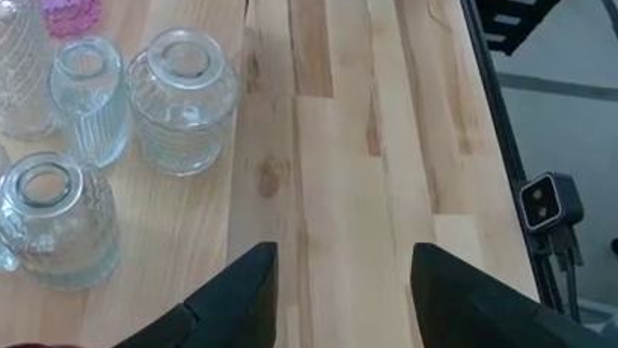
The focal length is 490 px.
<question>Is the spot at pixel (275,5) set back farther from the camera than the spot at pixel (614,166)? (yes/no)</question>
<answer>no</answer>
<question>The spot at pixel (116,283) or the spot at pixel (483,261), farther from camera? Tell me briefly.</question>
<answer>the spot at pixel (483,261)</answer>
<question>Please estimate how far the spot at pixel (311,9) lies from the spot at pixel (529,148). Tell me briefly.</question>
<answer>I'd say 1.415 m.</answer>
<question>I want to know how far the spot at pixel (398,234) is from the camera. Tell me briefly.</question>
<answer>0.442 m or so.</answer>
<question>Does the spot at pixel (311,9) fall at a range of less than 1 m from the camera? (yes/no)</question>
<answer>yes</answer>
<question>How far away from the viewer does the spot at pixel (529,148) sit? Tell me briefly.</question>
<answer>The depth is 1.729 m.</answer>
<question>How long would a straight line from the spot at pixel (398,234) to the spot at pixel (483,261) be? Tell me briefly.</question>
<answer>Around 0.084 m, point to point.</answer>
<question>How far is the spot at pixel (614,166) from the spot at pixel (116,283)? Tell me briefly.</question>
<answer>It's about 1.939 m.</answer>
